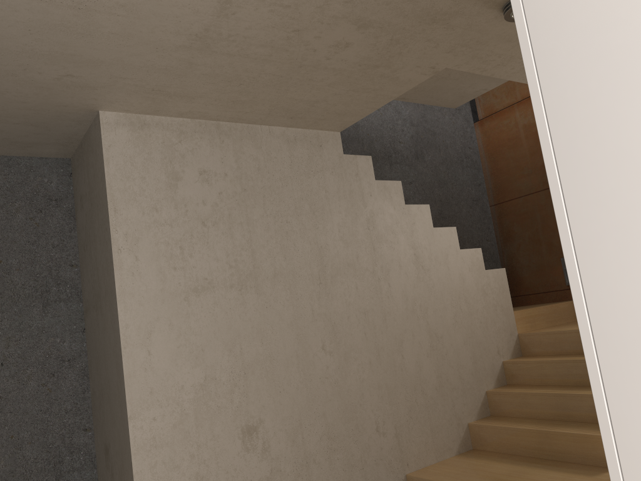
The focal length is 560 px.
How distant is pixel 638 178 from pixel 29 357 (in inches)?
132

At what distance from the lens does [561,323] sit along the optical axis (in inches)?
191

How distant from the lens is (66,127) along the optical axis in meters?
3.10

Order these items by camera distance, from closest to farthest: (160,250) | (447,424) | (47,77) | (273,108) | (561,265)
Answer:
(47,77) → (160,250) → (273,108) → (447,424) → (561,265)

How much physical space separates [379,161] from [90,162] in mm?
2711

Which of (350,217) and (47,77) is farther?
(350,217)

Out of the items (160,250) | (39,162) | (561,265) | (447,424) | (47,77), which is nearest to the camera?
(47,77)

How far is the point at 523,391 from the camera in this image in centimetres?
394

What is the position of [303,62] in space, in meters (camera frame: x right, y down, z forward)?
(-0.08, -0.88, 2.75)

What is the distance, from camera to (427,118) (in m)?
5.61

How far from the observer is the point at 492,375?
4237 millimetres

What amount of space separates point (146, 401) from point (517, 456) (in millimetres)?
2398

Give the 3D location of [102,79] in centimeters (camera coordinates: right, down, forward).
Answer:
(-103, -76, 262)

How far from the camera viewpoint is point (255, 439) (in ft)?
10.1

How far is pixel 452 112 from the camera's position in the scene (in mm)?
5852

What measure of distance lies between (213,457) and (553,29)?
2.68m

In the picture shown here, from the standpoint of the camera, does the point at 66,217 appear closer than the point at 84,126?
No

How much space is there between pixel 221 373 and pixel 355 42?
1.85 metres

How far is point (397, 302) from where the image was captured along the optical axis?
384 centimetres

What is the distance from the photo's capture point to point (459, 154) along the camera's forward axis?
5.78 m

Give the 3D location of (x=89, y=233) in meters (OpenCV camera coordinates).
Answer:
(-1.35, -0.04, 3.24)

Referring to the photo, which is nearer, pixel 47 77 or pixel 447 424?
pixel 47 77

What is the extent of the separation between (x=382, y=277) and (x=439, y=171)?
83.3 inches
